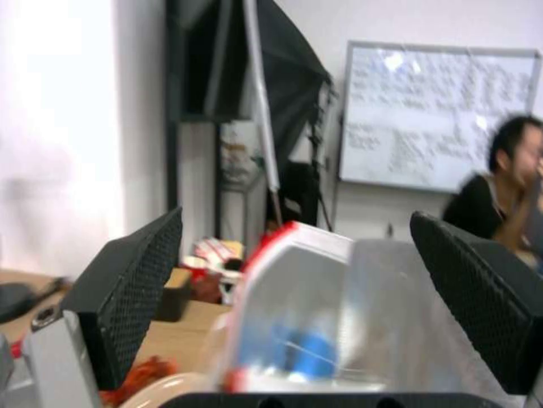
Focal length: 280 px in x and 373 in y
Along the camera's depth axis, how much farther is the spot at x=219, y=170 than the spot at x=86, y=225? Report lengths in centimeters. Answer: 64.4
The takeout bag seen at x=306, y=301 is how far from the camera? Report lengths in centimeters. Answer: 46.0
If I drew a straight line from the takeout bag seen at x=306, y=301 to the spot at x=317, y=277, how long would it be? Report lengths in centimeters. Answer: 3.7
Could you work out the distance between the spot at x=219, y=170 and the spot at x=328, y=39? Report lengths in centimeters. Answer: 159.6
